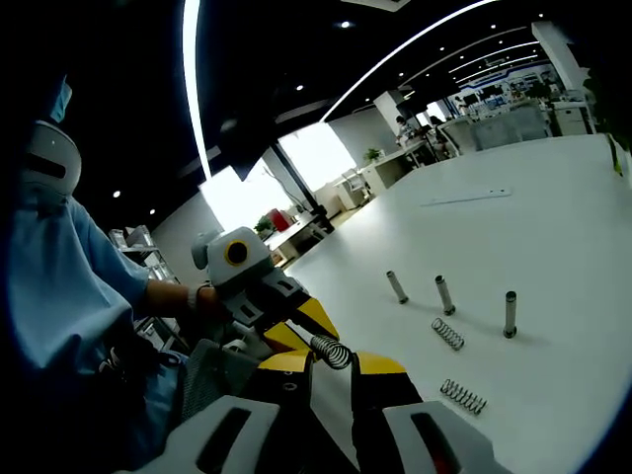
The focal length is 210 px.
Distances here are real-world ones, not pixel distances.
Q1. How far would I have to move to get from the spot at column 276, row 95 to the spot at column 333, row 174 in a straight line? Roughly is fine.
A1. 238 centimetres

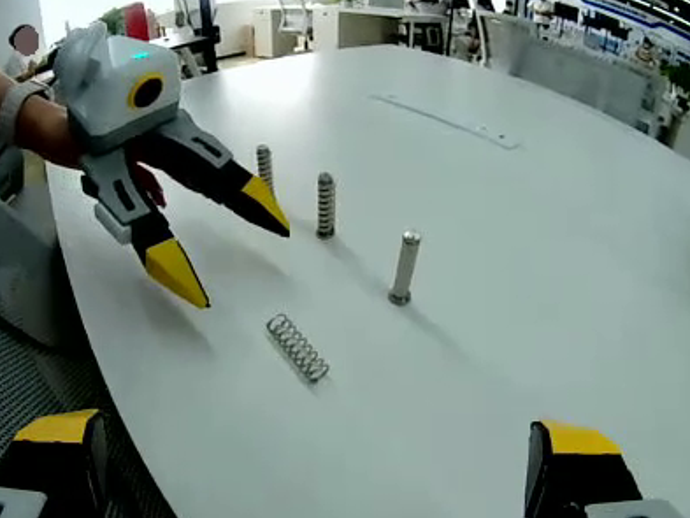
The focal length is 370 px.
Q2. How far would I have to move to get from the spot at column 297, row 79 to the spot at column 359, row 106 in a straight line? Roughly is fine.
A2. 23 centimetres

